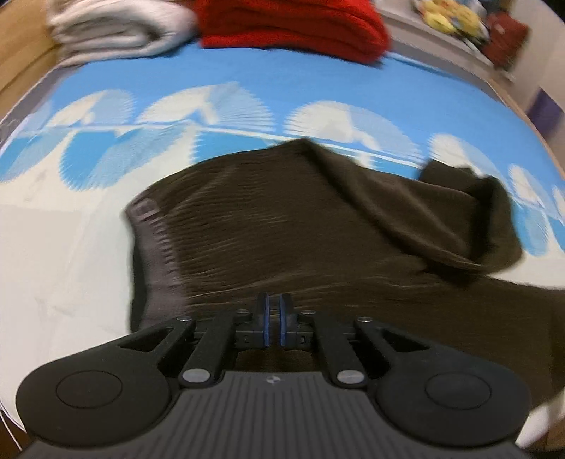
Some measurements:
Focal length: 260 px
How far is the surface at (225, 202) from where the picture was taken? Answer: Close to 11.9 inches.
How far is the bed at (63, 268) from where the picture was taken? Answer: Close to 10.6 inches.
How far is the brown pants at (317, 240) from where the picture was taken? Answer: Close to 11.5 inches.
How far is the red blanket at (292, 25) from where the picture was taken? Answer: Close to 21.7 inches.
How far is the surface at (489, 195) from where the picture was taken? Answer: Close to 11.8 inches.
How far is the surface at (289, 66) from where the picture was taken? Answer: Close to 22.4 inches.
